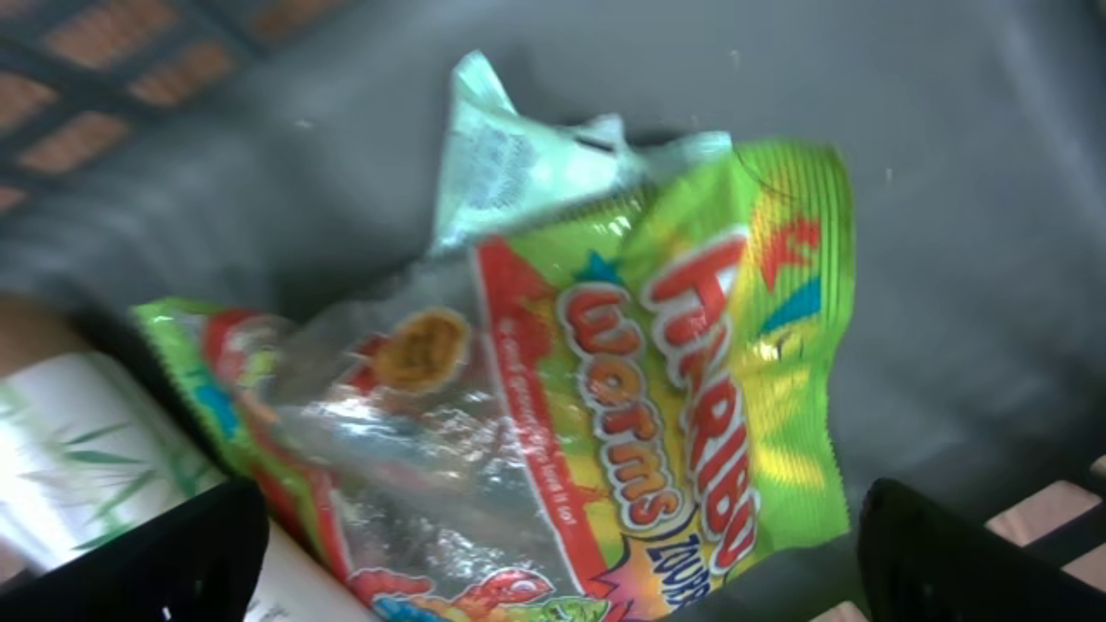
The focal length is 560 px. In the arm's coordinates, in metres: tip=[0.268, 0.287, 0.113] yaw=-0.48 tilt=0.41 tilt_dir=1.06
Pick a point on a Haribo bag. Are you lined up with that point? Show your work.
Haribo bag: at (555, 412)
Going straight down, the gripper lands at: (550, 450)
Gap right in the picture: about 0.001 m
Gap up in the picture: about 0.009 m
Picture right, in the arm's axes = (cos(yaw), sin(yaw)) = (cos(-0.48), sin(-0.48)) = (0.887, -0.462)
Picture up, in the arm's axes = (-sin(yaw), cos(yaw)) = (0.462, 0.887)
Move = gap right * picture right + gap up * picture up = 0.001 * (0.887, -0.462) + 0.009 * (0.462, 0.887) = (0.005, 0.008) m
New position = tip + move = (0.268, 0.287) + (0.005, 0.008) = (0.273, 0.295) m
Distance to move = sqrt(0.005^2 + 0.008^2) = 0.009 m
Lined up (within 0.02 m)? 0.009 < 0.02, so yes
